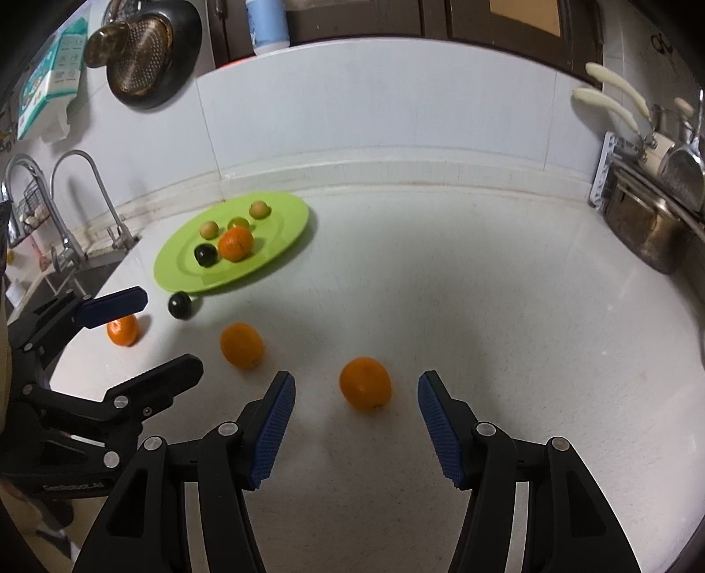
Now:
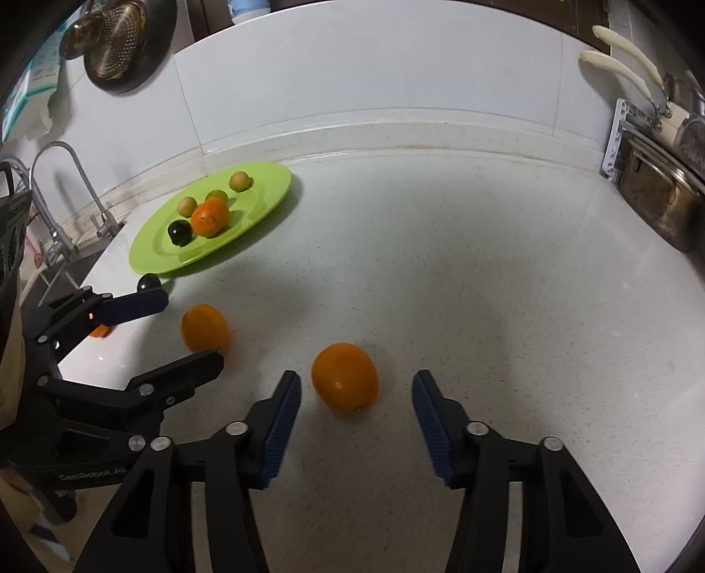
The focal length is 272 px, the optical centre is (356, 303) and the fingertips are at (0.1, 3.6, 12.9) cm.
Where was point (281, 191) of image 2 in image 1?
[301, 224]
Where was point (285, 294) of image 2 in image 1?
[308, 316]
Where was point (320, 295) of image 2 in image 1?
[338, 318]
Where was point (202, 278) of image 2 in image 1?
[230, 299]
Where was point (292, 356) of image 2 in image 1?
[319, 368]
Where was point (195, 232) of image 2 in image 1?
[220, 255]
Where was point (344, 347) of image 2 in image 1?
[365, 361]
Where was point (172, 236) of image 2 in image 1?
[198, 258]
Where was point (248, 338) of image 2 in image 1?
[278, 353]
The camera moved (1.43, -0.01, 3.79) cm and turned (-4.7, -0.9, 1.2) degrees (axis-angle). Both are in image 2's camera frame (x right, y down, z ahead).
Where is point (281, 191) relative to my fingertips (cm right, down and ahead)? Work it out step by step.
Same point in image 1: (301, 224)
Lens distortion: too large to triangulate
Depth ≈ 25.1 cm
Right of the camera ≈ -7.5 cm
Down from the camera ≈ -11.2 cm
Offset = (right, down, depth) − fingertips = (-7.5, -11.2, 25.1) − (0.1, 3.6, 12.9) = (-7.6, -14.8, 12.2) cm
Would closing now pinch that exact spot? no
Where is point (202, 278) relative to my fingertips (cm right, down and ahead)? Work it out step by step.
Same point in image 1: (230, 299)
Lens distortion: too large to triangulate
Depth ≈ 21.2 cm
Right of the camera ≈ -13.6 cm
Down from the camera ≈ -2.2 cm
Offset = (right, down, depth) − fingertips = (-13.6, -2.2, 21.2) − (0.1, 3.6, 12.9) = (-13.7, -5.8, 8.3) cm
Would closing now pinch that exact spot? no
